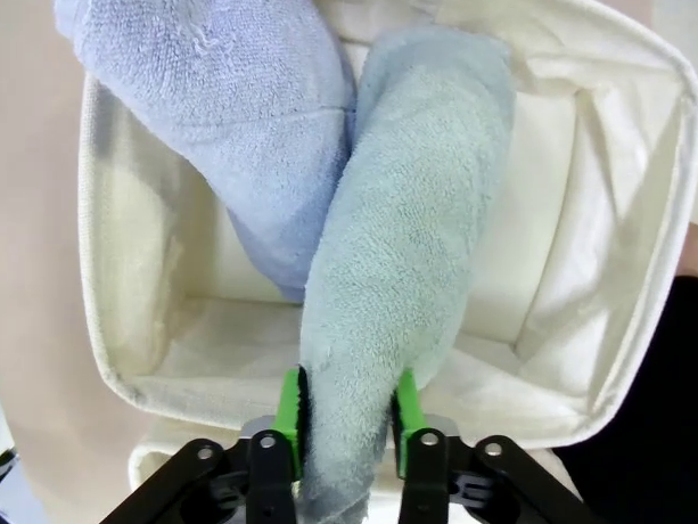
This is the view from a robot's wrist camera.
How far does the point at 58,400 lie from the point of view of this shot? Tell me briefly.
Depth: 34.6 centimeters.
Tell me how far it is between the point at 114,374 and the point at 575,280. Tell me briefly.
I'd say 28.8 centimeters.
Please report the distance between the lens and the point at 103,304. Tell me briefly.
That's 16.6 centimeters.
